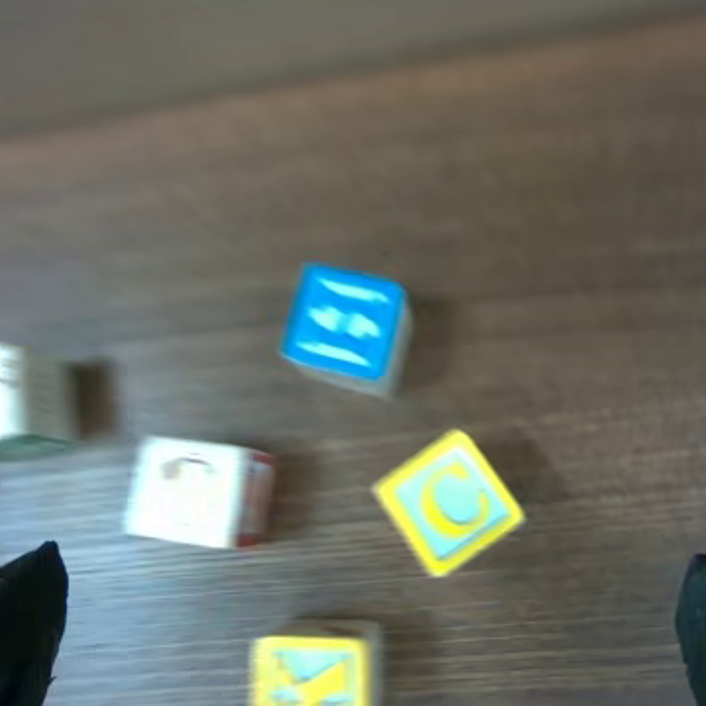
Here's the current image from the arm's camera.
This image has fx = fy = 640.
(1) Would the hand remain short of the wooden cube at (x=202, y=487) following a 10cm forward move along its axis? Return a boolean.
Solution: false
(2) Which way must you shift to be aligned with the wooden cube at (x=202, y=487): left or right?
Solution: left
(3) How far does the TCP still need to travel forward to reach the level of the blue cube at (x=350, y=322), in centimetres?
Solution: 10.5cm
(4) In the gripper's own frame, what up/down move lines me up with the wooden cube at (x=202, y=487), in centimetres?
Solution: down by 4.1cm
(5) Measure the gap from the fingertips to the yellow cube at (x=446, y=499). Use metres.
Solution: 0.082m
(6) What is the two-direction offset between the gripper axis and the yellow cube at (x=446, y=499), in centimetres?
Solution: right by 2.0cm and down by 3.8cm
